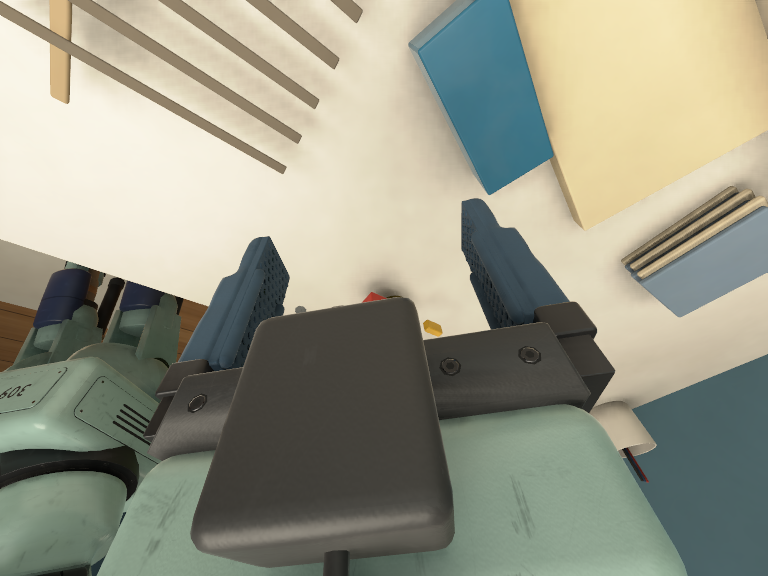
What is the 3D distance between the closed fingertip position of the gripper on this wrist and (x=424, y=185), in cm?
18.8

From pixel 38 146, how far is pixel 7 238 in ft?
0.438

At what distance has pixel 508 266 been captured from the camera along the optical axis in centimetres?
10.5

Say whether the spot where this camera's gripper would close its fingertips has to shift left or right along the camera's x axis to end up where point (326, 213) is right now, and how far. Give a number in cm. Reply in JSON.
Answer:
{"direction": "left", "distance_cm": 5.5}

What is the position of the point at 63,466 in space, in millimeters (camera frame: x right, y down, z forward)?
(-381, 212, 357)

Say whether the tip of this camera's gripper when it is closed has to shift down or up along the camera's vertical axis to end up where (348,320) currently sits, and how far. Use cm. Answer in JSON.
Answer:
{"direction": "down", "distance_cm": 3.0}

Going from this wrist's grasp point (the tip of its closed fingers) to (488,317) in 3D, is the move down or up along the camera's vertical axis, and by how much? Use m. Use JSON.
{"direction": "down", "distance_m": 0.036}

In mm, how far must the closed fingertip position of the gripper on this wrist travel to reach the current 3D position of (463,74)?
150

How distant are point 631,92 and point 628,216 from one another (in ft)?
0.545

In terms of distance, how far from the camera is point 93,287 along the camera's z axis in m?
0.659

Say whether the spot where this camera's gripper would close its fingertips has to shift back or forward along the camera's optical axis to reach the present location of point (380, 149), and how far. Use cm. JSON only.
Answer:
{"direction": "forward", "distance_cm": 13.2}

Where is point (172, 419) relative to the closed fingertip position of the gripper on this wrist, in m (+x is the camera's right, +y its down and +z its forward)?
(-0.042, 0.055, -0.086)

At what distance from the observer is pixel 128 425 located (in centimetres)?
41.7

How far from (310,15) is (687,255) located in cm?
46.3

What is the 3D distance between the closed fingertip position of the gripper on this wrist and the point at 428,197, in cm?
19.4

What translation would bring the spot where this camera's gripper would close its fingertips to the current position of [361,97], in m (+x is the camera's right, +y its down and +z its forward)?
(-0.011, -0.139, 0.101)

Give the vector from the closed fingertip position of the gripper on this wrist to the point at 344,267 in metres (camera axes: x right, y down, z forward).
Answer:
(-0.043, -0.002, 0.228)

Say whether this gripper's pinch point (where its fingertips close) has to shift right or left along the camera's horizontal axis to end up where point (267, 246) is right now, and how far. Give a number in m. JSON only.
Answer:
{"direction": "left", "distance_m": 0.049}

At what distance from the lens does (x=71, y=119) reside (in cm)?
25.1

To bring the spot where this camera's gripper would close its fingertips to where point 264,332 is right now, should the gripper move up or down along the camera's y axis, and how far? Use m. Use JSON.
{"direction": "down", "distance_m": 0.032}
